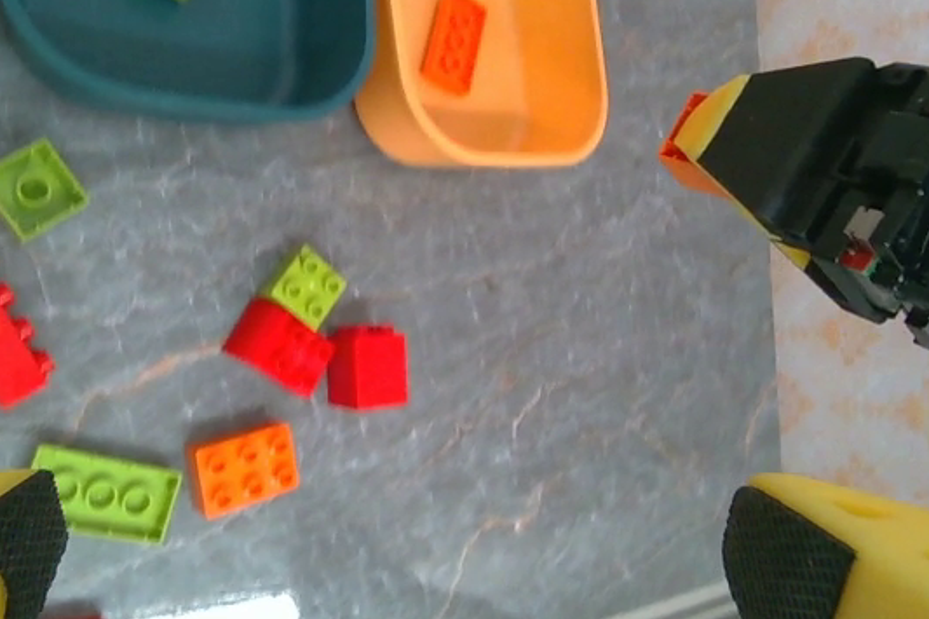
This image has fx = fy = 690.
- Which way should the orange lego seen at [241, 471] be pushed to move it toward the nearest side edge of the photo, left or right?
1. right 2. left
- 2. left
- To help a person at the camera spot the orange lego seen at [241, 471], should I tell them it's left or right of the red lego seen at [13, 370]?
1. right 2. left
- 1. right
